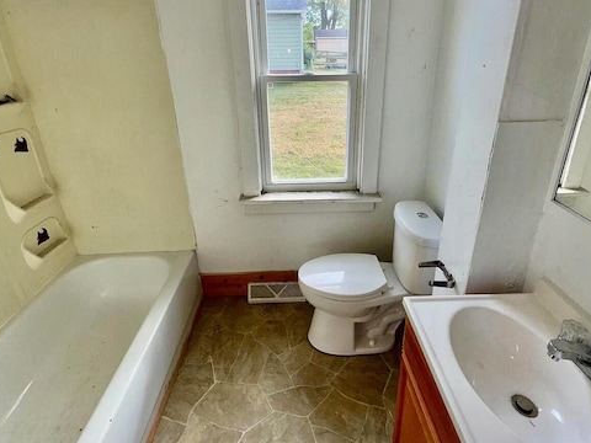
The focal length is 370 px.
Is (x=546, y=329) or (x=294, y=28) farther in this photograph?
(x=294, y=28)

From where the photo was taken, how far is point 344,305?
66.8 inches

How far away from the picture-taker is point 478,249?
1021mm

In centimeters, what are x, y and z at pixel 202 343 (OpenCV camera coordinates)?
(-49, 65, 197)

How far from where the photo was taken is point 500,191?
95 centimetres

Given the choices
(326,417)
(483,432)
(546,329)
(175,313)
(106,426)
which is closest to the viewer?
(483,432)

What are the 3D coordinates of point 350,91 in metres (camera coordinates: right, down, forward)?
(0.29, -0.68, 1.92)

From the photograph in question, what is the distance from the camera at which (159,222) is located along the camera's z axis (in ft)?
7.07

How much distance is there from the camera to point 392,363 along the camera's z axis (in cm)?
181

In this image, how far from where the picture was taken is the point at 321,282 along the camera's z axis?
1749mm

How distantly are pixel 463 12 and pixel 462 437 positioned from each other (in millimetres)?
1570

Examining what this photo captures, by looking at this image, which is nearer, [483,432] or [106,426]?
[483,432]

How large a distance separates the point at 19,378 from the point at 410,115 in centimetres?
220

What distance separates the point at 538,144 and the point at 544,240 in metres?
0.26

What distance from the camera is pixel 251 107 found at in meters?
1.85

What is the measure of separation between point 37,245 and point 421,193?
2.06 meters

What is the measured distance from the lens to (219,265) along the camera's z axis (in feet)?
7.43

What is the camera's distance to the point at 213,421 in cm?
155

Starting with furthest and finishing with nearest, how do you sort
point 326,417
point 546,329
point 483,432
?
1. point 326,417
2. point 546,329
3. point 483,432

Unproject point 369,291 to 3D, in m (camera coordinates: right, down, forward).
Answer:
(0.34, 0.32, 1.69)

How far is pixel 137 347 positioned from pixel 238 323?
0.71 metres

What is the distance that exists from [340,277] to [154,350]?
874 mm
